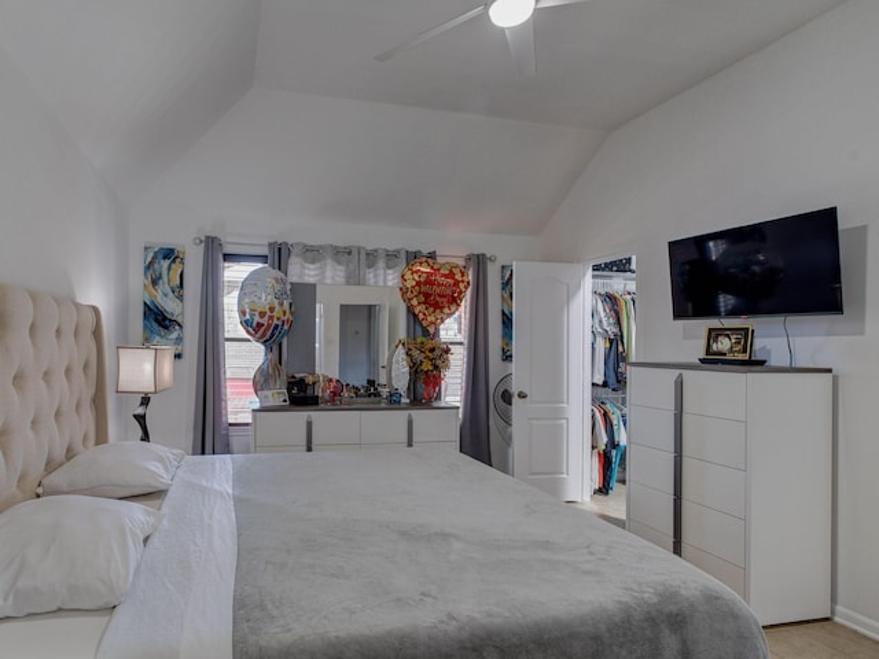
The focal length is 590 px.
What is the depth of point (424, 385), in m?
4.842
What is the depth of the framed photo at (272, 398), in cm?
441.0
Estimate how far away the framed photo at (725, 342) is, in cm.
309.4
